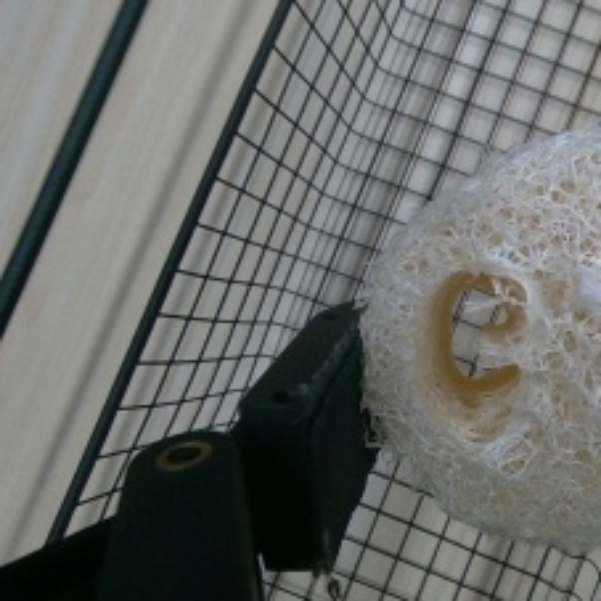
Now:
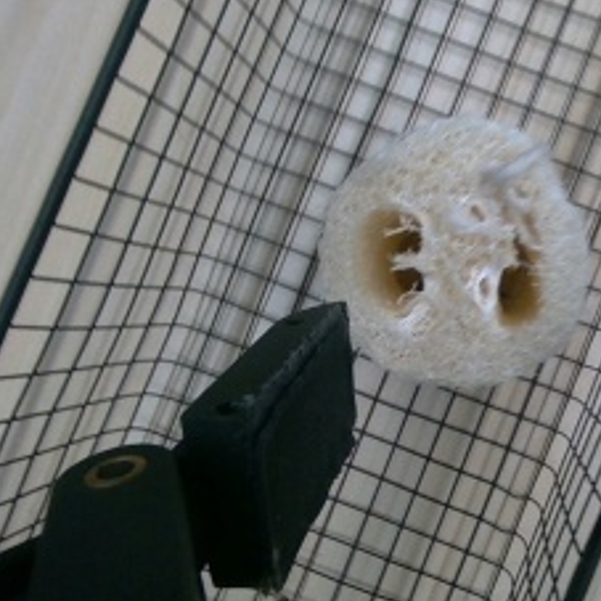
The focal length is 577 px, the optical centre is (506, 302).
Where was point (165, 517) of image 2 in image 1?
on the gripper
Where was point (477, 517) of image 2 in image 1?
[535, 576]
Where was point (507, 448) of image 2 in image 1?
hidden
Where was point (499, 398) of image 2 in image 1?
hidden
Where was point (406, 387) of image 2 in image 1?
hidden
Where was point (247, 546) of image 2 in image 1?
on the gripper
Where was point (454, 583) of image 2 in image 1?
out of view
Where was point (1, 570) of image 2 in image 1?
on the gripper
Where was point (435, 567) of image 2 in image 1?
out of view
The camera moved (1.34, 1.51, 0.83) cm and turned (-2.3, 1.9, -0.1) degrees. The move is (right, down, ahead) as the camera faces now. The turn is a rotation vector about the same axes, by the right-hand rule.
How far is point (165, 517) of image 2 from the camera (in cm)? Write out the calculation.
Same point in image 1: it moves with the camera, so can't triangulate
Depth by eye ≈ 5.5 cm
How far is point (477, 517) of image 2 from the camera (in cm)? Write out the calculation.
Same point in image 1: (535, 576)
Lens distortion: small
Without the rotation = (535, 576) rotated by (2.3, -1.9, 0.1) degrees = (515, 548)
Shift in x = 515 - 477 = 38 px
Pixels from centre = 515 - 506 = 9 px
Depth = (focal length * move right - pixels from centre * move ahead) / shift = (577 * 1.34 - 9 * 0.83) / 38 = (773.18 - 7.47) / 38 = 765.71 / 38 = 20.2 cm
